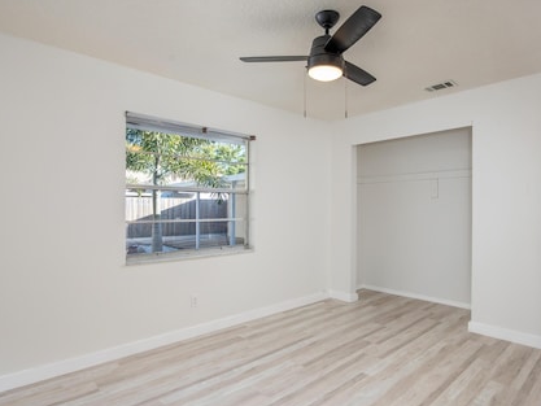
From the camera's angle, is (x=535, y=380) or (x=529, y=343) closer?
(x=535, y=380)

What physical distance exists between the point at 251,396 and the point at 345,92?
3.08 meters

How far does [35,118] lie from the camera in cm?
288

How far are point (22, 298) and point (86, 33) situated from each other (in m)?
2.04

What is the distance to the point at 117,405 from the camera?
2417mm

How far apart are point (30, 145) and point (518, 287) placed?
4.48 meters

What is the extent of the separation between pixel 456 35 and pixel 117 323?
367 cm

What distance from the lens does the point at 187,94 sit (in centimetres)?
368

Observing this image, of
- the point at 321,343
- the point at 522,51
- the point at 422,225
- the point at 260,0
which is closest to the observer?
the point at 260,0

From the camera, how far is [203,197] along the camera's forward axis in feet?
12.9

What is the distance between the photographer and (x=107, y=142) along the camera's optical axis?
321cm

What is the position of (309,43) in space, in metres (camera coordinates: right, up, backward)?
(0.32, 1.24, -2.70)

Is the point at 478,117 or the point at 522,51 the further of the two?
the point at 478,117

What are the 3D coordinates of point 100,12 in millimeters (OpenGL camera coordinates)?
(-1106, 1259, -2448)

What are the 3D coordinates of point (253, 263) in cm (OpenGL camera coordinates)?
(-18, -74, -419)

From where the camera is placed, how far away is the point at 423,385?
245 centimetres

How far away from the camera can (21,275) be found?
2796 millimetres

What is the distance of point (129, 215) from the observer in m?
3.40

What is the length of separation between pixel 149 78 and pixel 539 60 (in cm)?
352

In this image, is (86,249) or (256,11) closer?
(256,11)

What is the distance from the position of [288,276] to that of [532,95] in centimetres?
336

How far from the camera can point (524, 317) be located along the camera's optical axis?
3131mm

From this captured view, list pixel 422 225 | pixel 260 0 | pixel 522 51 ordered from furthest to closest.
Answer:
pixel 422 225
pixel 522 51
pixel 260 0
